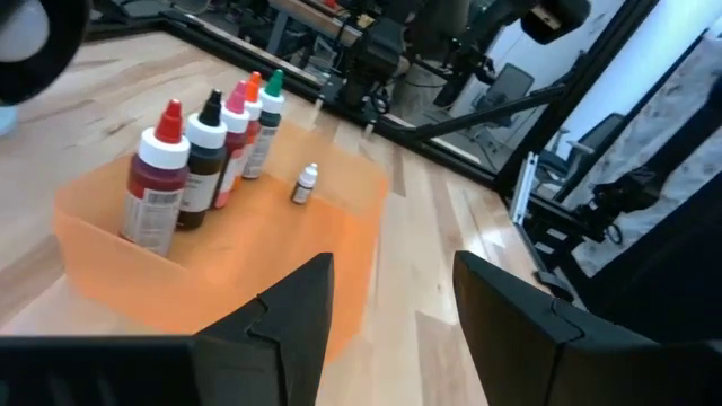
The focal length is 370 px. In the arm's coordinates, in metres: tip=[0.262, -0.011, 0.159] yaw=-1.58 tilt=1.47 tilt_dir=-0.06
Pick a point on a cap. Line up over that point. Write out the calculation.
Cap: at (272, 97)
Going straight down, the gripper lands: below the image
Offset right in the image ≈ -0.092 m
Offset up in the image ≈ 0.286 m
Image right, in the arm's axes = (cos(yaw), sin(yaw)) = (cos(-1.58), sin(-1.58)) = (-0.009, -1.000)
Image up, in the arm's axes = (-sin(yaw), cos(yaw)) = (1.000, -0.009)
Move = offset right * image right + offset up * image up = -0.092 * (-0.009, -1.000) + 0.286 * (1.000, -0.009) = (0.287, 0.089) m
New position = tip + move = (0.262, -0.011) + (0.287, 0.089) = (0.549, 0.078) m
Distance to move = sqrt(0.287^2 + 0.089^2) = 0.300 m
Already lined up (within 0.02 m)? 0.300 >= 0.02, so no
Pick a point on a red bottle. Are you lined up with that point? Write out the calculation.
Red bottle: at (159, 164)
Going straight down, the gripper lands: below the image
Offset right in the image ≈ -0.117 m
Offset up in the image ≈ 0.122 m
Image right, in the arm's axes = (cos(yaw), sin(yaw)) = (cos(-1.58), sin(-1.58)) = (-0.009, -1.000)
Image up, in the arm's axes = (-sin(yaw), cos(yaw)) = (1.000, -0.009)
Move = offset right * image right + offset up * image up = -0.117 * (-0.009, -1.000) + 0.122 * (1.000, -0.009) = (0.123, 0.116) m
New position = tip + move = (0.262, -0.011) + (0.123, 0.116) = (0.385, 0.105) m
Distance to move = sqrt(0.123^2 + 0.116^2) = 0.169 m
Lined up (within 0.02 m)? 0.169 >= 0.02, so no
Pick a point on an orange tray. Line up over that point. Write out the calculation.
Orange tray: at (256, 238)
Going straight down, the gripper lands: below the image
Offset right in the image ≈ -0.050 m
Offset up in the image ≈ 0.204 m
Image right, in the arm's axes = (cos(yaw), sin(yaw)) = (cos(-1.58), sin(-1.58)) = (-0.009, -1.000)
Image up, in the arm's axes = (-sin(yaw), cos(yaw)) = (1.000, -0.009)
Move = offset right * image right + offset up * image up = -0.050 * (-0.009, -1.000) + 0.204 * (1.000, -0.009) = (0.204, 0.048) m
New position = tip + move = (0.262, -0.011) + (0.204, 0.048) = (0.466, 0.037) m
Distance to move = sqrt(0.204^2 + 0.048^2) = 0.210 m
Already lined up (within 0.02 m)? 0.210 >= 0.02, so no
